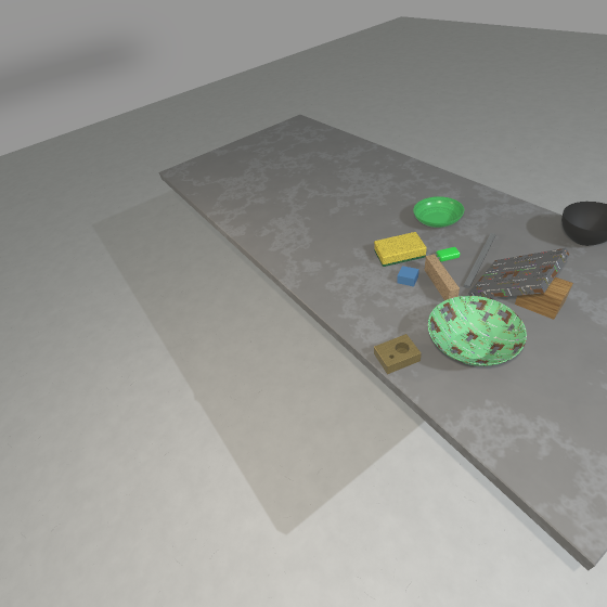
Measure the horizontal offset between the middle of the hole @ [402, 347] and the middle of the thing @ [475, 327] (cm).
13 centimetres
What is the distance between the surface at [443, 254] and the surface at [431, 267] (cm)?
8 centimetres
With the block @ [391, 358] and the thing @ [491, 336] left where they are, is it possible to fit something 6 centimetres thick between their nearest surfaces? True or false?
false
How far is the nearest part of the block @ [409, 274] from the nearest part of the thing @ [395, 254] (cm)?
4 centimetres
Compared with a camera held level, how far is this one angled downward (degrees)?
44 degrees
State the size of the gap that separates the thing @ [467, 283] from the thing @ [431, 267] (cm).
3 centimetres
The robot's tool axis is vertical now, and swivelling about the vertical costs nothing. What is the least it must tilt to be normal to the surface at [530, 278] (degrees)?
35 degrees
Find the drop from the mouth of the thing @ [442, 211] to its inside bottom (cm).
3 centimetres
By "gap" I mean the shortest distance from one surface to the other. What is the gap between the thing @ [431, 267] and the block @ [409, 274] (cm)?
2 centimetres
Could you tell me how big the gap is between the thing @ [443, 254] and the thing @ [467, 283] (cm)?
4 centimetres
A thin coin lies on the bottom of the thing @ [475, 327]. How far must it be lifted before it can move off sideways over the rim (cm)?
5 centimetres
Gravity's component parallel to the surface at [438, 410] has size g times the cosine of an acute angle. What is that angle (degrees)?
90 degrees
